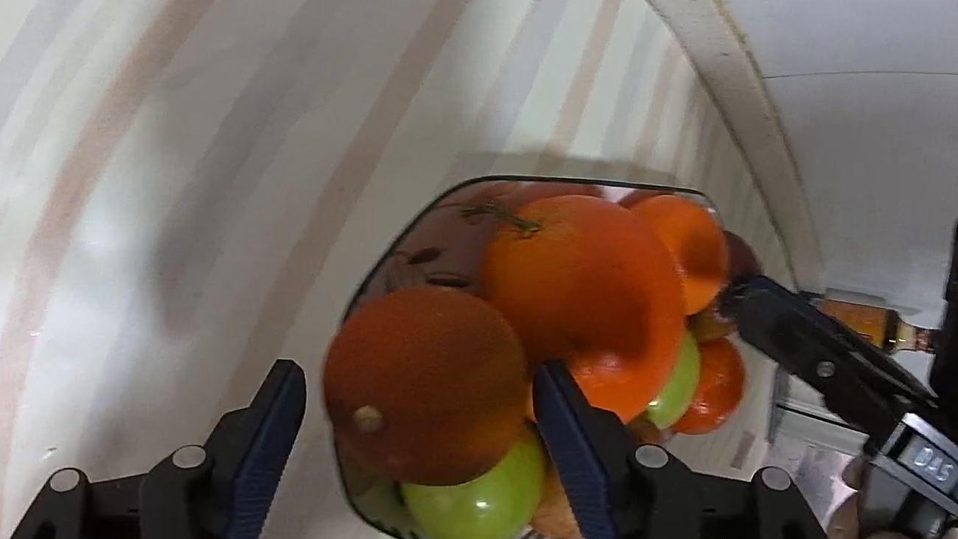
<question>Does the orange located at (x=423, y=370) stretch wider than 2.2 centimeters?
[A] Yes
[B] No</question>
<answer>A</answer>
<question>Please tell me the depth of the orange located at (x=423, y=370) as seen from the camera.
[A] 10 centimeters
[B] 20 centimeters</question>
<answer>A</answer>
